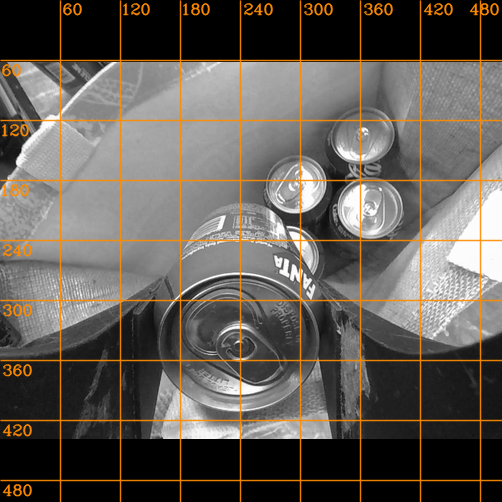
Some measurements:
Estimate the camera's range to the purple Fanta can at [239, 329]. 100 millimeters
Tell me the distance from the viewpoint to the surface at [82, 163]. 206 millimeters
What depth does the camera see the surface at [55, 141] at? 184 millimeters
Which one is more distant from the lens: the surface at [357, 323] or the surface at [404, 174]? The surface at [404, 174]
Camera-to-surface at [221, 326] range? 103 millimeters
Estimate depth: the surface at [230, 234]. 117 millimeters
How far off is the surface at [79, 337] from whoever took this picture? 78 millimeters
